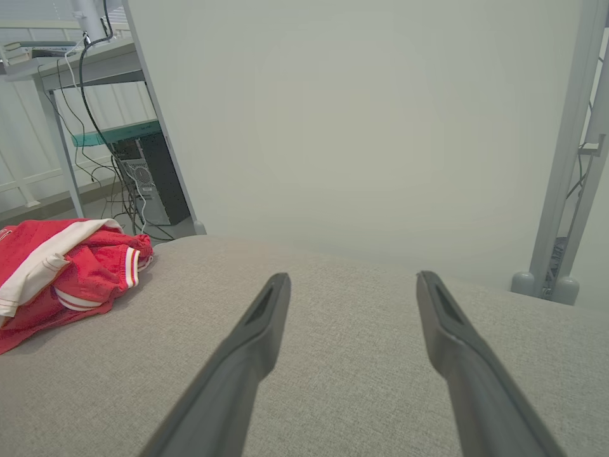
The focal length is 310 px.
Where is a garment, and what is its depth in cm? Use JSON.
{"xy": [49, 270], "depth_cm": 33.9}
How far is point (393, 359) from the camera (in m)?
0.28
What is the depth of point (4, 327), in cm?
34.6
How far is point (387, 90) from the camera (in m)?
0.58
